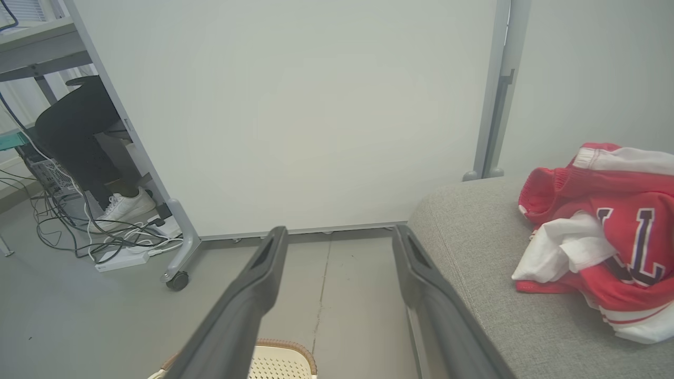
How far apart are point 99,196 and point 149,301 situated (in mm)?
767

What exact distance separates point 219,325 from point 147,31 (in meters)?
0.82

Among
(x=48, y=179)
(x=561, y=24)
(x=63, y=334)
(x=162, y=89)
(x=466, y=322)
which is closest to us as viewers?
(x=466, y=322)

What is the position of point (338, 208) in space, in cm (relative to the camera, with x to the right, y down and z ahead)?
(0.3, -0.9, 85.6)

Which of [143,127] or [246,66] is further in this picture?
[143,127]

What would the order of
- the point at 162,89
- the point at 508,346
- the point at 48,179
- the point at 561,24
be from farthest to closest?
the point at 48,179 → the point at 162,89 → the point at 561,24 → the point at 508,346

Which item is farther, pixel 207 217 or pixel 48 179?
pixel 48 179

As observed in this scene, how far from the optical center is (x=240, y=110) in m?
0.69

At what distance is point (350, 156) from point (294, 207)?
10.22 inches

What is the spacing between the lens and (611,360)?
20.0 centimetres

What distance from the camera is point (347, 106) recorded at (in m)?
0.68

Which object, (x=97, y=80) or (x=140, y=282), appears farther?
(x=97, y=80)

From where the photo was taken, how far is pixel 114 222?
124.3 centimetres

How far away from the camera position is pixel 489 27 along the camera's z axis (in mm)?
570

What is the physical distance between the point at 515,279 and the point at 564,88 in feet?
2.13

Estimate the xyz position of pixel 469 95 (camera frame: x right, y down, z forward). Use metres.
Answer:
(0.337, -0.298, 0.652)

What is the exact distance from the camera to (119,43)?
23.90 inches

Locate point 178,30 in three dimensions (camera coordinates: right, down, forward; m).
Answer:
(-0.373, -0.426, 0.590)

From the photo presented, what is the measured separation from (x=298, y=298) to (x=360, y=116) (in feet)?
1.79

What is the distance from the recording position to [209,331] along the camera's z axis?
62 millimetres

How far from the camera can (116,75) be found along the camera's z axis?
64.8cm

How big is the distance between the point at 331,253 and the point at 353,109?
47.7cm

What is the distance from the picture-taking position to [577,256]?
8.96 inches
